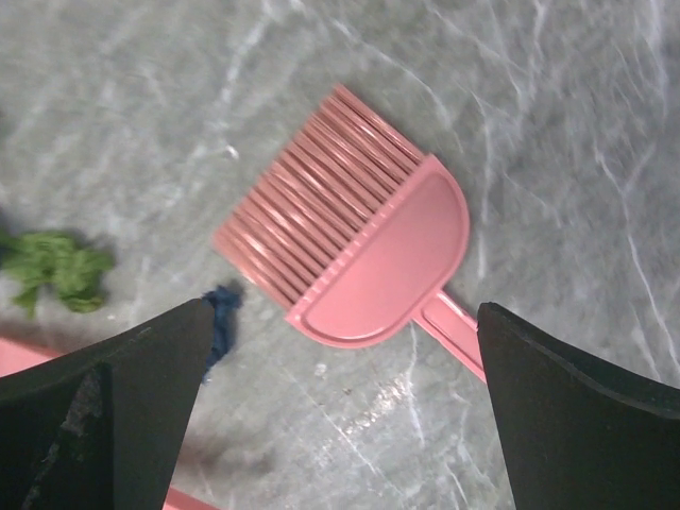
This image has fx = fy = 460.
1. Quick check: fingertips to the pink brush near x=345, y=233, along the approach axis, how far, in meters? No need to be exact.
Approx. 0.09 meters.
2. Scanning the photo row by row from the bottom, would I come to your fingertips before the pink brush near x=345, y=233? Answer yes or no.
Yes.
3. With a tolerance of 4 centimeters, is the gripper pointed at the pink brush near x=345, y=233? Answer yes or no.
No.
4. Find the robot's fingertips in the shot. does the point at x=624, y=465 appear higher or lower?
Lower.
